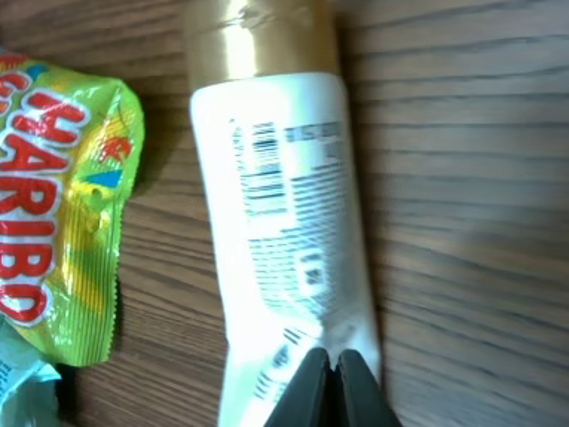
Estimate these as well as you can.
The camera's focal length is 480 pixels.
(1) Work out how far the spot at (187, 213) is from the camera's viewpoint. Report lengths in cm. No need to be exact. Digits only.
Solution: 22
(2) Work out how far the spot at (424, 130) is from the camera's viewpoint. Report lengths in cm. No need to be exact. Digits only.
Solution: 16
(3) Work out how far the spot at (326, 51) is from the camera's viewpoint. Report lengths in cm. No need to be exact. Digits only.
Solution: 14
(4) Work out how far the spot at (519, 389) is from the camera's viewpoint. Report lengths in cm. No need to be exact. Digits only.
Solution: 16
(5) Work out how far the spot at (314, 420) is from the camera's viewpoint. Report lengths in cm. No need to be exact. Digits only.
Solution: 7
